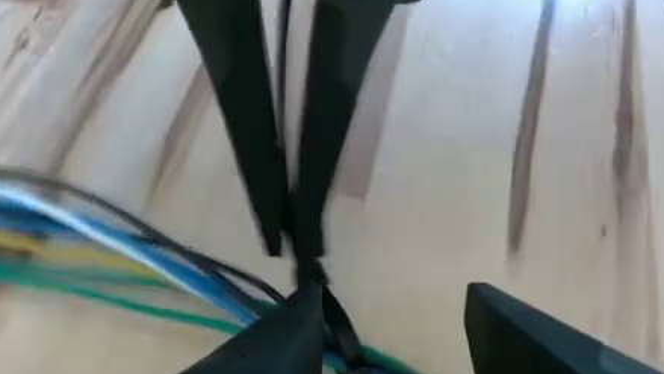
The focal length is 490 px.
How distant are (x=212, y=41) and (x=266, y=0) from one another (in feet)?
0.344

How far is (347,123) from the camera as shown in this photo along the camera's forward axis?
0.124 metres

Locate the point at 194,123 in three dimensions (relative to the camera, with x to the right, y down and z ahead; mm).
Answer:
(-49, -22, 178)

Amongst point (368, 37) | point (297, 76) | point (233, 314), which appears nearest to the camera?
point (368, 37)

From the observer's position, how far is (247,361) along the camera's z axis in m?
0.067

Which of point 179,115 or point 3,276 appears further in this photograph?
point 179,115

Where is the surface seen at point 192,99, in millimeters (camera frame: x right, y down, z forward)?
(-51, -32, 183)

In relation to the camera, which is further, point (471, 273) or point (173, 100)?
point (173, 100)

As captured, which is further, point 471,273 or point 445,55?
point 445,55

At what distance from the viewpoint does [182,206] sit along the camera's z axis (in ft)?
0.527

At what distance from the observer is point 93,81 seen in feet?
0.609

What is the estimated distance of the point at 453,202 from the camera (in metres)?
0.159

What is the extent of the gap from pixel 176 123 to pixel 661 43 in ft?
0.642

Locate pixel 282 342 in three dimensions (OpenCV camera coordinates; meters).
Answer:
(-0.008, 0.024, 0.073)

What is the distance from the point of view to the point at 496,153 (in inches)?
6.67

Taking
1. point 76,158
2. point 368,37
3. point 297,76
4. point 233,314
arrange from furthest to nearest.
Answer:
point 297,76
point 76,158
point 233,314
point 368,37

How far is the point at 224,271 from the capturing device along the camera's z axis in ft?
0.492

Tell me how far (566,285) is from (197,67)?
5.98 inches

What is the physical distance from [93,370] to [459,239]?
0.384 ft

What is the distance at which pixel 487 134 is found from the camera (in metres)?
0.174

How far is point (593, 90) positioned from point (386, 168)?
3.50 inches

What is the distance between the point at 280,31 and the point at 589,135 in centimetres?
12.4

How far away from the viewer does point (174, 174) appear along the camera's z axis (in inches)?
6.56
